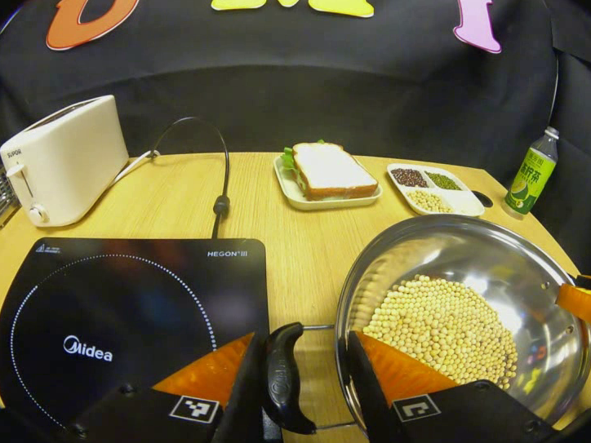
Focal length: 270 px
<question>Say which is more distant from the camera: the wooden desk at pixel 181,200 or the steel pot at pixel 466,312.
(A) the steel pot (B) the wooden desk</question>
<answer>(B) the wooden desk</answer>
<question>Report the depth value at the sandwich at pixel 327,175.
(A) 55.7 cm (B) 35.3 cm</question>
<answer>(B) 35.3 cm</answer>
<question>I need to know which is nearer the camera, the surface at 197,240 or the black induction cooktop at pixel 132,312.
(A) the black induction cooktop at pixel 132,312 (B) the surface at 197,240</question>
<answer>(A) the black induction cooktop at pixel 132,312</answer>
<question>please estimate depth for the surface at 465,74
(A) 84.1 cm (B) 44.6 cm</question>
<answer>(B) 44.6 cm</answer>
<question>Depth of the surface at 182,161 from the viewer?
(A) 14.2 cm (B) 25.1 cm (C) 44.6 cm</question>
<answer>(C) 44.6 cm</answer>
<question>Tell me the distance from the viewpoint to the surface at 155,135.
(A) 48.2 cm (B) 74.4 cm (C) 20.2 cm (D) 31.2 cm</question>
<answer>(A) 48.2 cm</answer>
